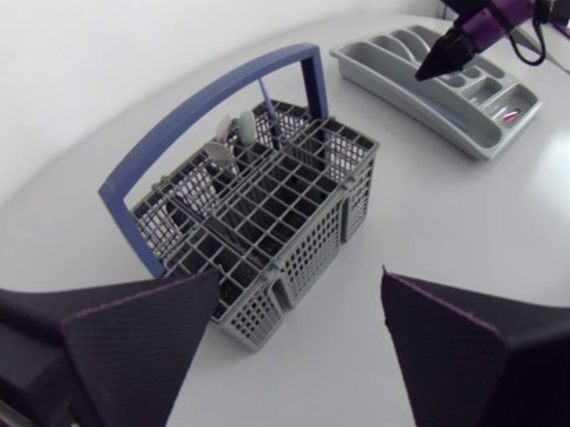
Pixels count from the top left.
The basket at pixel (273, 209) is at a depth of 0.264m.
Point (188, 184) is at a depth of 0.325m.
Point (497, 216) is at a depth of 0.348m.
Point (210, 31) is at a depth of 0.627m.
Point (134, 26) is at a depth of 0.510m.
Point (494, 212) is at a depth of 0.352m.
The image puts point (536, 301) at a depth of 0.272m.
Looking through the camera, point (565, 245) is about 0.301m away.
